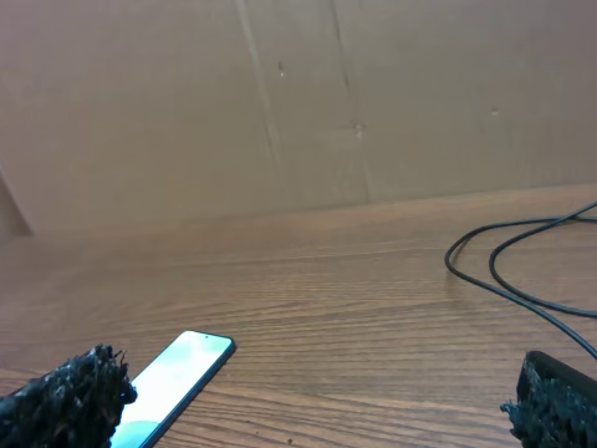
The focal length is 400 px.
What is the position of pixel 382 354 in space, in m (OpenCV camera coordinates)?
(0.074, 0.113, 0.348)

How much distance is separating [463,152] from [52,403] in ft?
1.907

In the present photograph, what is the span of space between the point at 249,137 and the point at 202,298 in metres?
0.287

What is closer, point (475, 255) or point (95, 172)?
point (475, 255)

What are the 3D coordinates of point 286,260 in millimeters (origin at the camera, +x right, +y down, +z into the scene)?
(-15, 49, 548)

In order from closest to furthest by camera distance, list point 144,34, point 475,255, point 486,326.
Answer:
1. point 486,326
2. point 475,255
3. point 144,34

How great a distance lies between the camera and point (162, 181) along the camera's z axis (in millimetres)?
781

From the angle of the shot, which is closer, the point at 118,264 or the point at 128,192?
the point at 118,264

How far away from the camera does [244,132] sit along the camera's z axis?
0.675 metres

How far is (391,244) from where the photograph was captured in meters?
0.511

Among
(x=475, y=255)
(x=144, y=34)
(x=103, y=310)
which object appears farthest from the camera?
(x=144, y=34)

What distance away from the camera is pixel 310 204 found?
2.266 feet

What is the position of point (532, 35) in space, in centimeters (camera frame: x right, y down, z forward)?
(28.9, -23.2, 47.5)

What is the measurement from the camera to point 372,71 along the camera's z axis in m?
0.562

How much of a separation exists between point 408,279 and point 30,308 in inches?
22.14

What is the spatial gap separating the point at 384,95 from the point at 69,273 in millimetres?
601

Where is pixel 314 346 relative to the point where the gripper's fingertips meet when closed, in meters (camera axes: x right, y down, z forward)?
(0.009, 0.081, 0.288)

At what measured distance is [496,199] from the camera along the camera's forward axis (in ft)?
1.779

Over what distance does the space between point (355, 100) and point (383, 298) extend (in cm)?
31.0

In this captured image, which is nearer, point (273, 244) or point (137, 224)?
point (273, 244)

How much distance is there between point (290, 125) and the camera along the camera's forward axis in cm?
64.1

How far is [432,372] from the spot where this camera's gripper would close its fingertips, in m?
0.257

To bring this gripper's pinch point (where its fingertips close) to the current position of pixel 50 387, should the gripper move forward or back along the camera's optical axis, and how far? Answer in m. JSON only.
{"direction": "back", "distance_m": 0.021}

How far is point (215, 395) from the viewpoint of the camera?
1.186ft

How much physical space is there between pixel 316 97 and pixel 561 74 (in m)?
0.327

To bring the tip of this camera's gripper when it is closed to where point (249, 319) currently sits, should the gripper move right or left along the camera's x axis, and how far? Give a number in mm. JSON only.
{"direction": "left", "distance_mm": 59}

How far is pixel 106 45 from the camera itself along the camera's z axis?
0.696 m
